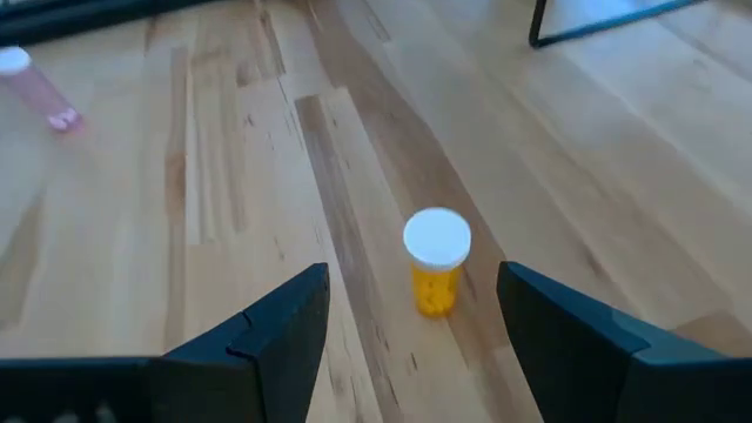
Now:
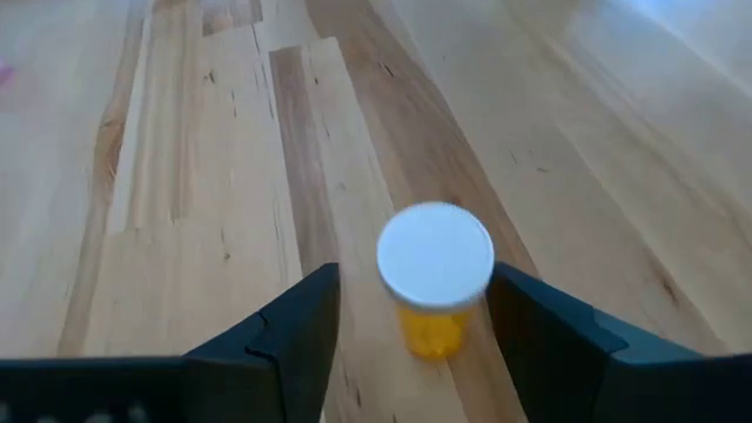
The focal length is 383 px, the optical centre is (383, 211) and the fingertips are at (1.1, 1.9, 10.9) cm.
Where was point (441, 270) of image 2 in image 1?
[442, 245]
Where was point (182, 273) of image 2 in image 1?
[250, 270]
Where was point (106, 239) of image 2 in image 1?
[186, 249]
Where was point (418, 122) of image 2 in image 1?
[415, 152]
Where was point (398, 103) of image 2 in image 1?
[399, 139]
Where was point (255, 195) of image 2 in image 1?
[297, 211]
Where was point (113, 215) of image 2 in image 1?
[188, 231]
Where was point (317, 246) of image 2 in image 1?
[348, 245]
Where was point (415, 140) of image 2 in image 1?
[414, 166]
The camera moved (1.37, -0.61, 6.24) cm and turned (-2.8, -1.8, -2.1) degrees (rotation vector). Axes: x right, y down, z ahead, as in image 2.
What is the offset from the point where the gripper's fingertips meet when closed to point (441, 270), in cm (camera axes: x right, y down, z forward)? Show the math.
Same point in image 1: (442, 245)
Lens distortion: small
With the camera's turn undone = (442, 245) rotated by (2.8, 1.8, 2.1) degrees = (453, 229)
Parallax in y = 229 - 270 = -41 px
Pixels from centre = 229 - 211 = 18 px
Depth = (focal length * move down - pixels from centre * move ahead) / parallax = (383 * (-0.61) - 18 * 6.24) / (-41) = (-233.63 - 112.32) / (-41) = -345.95 / (-41) = 8.4 cm
Right of the camera = (x - centre x) * depth / focal length = (441 - 383) * 8.4 / 383 = 1.3 cm
Down from the camera = (y - centre y) * depth / focal length = (270 - 211) * 8.4 / 383 = 1.3 cm
From the fingertips = (right, down, depth) - fingertips = (1.3, 1.3, 8.4) - (1.1, 1.9, 10.9) = (0.2, -0.6, -2.5) cm
Between the fingers? maybe
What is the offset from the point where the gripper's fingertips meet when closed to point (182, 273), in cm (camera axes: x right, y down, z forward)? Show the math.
Same point in image 1: (250, 270)
Lens distortion: small
With the camera's turn undone = (250, 270) rotated by (2.8, 1.8, 2.1) degrees = (262, 246)
Parallax in x = 262 - 182 = 80 px
Pixels from centre = 262 - 383 = -121 px
Depth = (focal length * move right - pixels from centre * move ahead) / parallax = (383 * 1.37 - (-121) * 6.24) / 80 = (524.71 - (-755.04)) / 80 = 1279.75 / 80 = 16.0 cm
Right of the camera = (x - centre x) * depth / focal length = (182 - 383) * 16.0 / 383 = -8.4 cm
Down from the camera = (y - centre y) * depth / focal length = (273 - 211) * 16.0 / 383 = 2.6 cm
From the fingertips = (right, down, depth) - fingertips = (-8.4, 2.6, 16.0) - (1.1, 1.9, 10.9) = (-9.5, 0.7, 5.1) cm
Between the fingers? no
